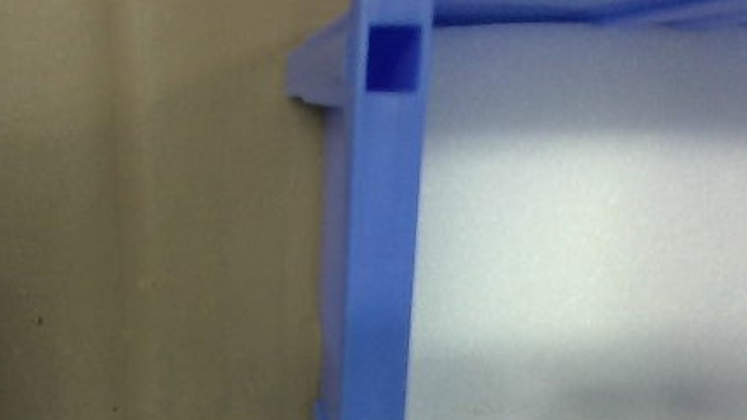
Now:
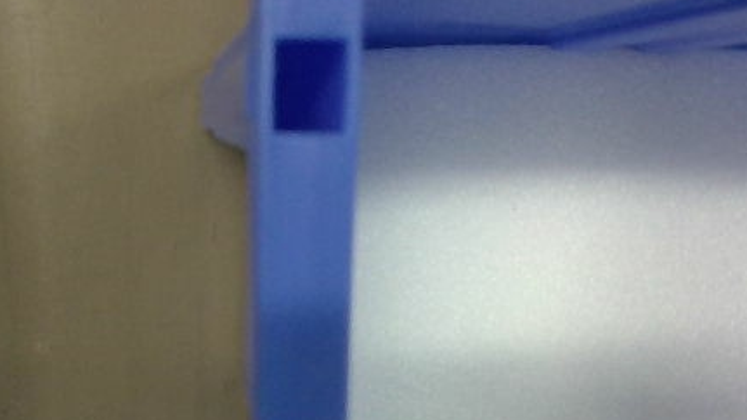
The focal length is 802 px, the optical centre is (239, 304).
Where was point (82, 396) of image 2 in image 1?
[178, 327]
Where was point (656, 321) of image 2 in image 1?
[684, 265]
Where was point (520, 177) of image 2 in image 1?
[565, 137]
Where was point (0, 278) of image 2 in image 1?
[111, 224]
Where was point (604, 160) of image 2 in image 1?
[639, 122]
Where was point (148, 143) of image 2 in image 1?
[239, 108]
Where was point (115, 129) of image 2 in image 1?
[211, 96]
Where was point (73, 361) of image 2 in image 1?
[171, 297]
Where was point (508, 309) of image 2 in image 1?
[552, 253]
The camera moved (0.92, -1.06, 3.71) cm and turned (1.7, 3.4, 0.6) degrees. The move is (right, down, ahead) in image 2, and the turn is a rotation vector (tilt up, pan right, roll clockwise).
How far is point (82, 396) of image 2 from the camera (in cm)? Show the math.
Match in image 1: (178, 327)
Lens distortion: small
Corrected for the turn = (178, 327) rotated by (-1.7, -3.4, -0.6) degrees = (130, 352)
Disparity in x = 130 - 82 = 48 px
Pixels from centre = 130 - 239 = -109 px
Depth = (focal length * move right - pixels from centre * move ahead) / disparity = (802 * 0.92 - (-109) * 3.71) / 48 = (737.84 - (-404.39)) / 48 = 1142.23 / 48 = 23.8 cm
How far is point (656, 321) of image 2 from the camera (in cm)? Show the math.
Match in image 1: (684, 265)
Lens distortion: small
Corrected for the turn = (684, 265) rotated by (-1.7, -3.4, -0.6) degrees = (623, 285)
Disparity in y = 285 - 321 = -36 px
Pixels from centre = 285 - 304 = -19 px
Depth = (focal length * move down - pixels from centre * move ahead) / disparity = (802 * (-1.06) - (-19) * 3.71) / (-36) = (-850.12 - (-70.49)) / (-36) = -779.63 / (-36) = 21.7 cm
